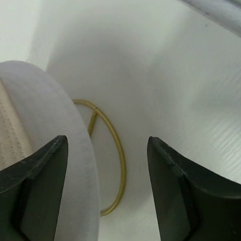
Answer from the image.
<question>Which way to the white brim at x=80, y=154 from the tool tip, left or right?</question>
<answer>Left</answer>
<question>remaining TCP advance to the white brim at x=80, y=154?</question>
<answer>About 7mm</answer>
